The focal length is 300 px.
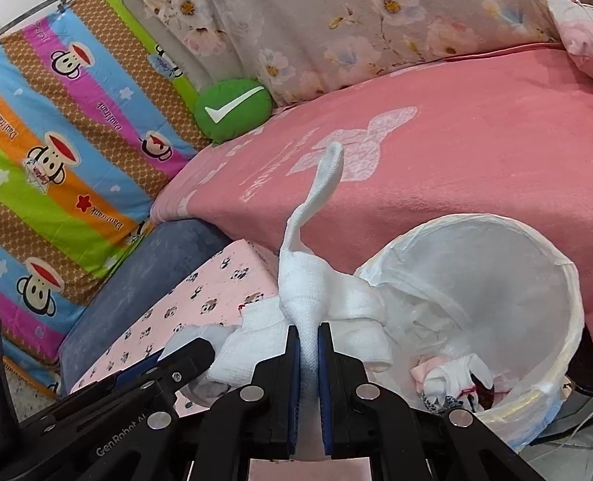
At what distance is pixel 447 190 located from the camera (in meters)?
0.330

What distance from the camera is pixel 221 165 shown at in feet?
3.216

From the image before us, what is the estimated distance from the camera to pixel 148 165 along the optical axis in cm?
110.4

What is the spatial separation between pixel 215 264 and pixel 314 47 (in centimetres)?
86.2

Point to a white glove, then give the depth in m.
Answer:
(308, 278), 0.148 m

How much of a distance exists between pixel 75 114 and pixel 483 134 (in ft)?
4.061

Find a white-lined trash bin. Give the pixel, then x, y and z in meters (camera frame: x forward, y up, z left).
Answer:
(548, 326), at (0.235, -0.091, -0.285)

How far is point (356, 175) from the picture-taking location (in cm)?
45.5

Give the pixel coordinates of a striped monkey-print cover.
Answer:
(44, 144)

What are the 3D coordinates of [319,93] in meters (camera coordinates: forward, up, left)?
(1.136, 0.620, -0.089)

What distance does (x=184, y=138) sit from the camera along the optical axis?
1.228m

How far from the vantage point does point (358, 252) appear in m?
0.484

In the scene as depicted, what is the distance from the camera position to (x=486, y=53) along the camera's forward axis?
0.605 meters

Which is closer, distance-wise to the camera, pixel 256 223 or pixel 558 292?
pixel 558 292

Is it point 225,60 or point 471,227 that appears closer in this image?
point 471,227

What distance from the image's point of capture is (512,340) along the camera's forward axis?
33.3 cm

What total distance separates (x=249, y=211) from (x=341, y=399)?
577 mm

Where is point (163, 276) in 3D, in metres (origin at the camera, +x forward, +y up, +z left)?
(0.809, -0.099, 0.390)

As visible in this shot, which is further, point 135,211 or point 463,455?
point 135,211

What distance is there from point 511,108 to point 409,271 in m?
0.352
